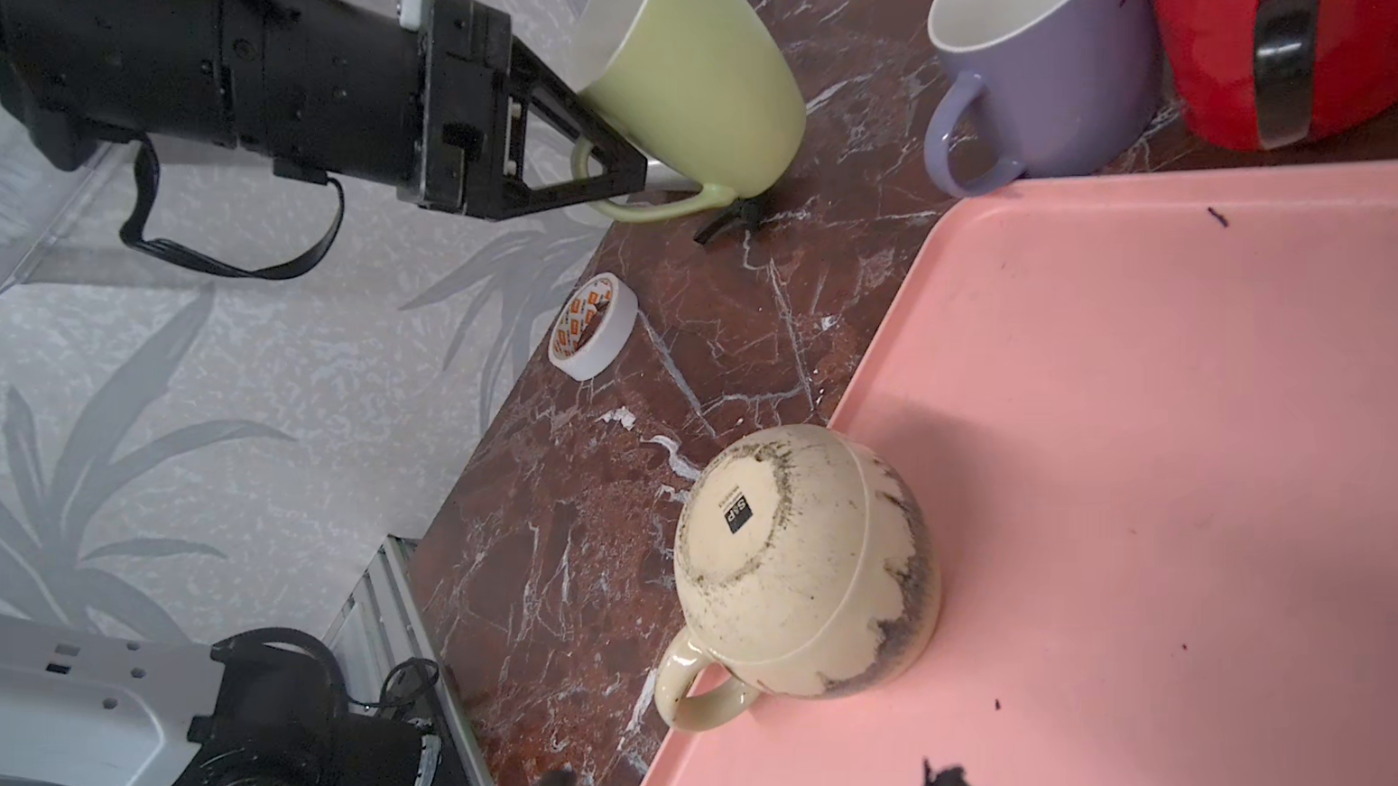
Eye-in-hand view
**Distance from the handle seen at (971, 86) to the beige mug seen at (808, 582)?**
Measured in 3D, the distance from the beige mug seen at (808, 582) to the handle seen at (971, 86) is 8.6 inches.

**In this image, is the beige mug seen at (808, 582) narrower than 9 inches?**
Yes

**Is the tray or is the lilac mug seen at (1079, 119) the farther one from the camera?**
Checking the tray against the lilac mug seen at (1079, 119), the farther from the camera turns out to be the lilac mug.

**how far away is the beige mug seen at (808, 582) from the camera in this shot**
The camera's distance to the beige mug seen at (808, 582) comes out to 8.0 inches.

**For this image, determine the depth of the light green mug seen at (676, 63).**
Looking through the camera, the light green mug seen at (676, 63) is about 10.4 inches away.

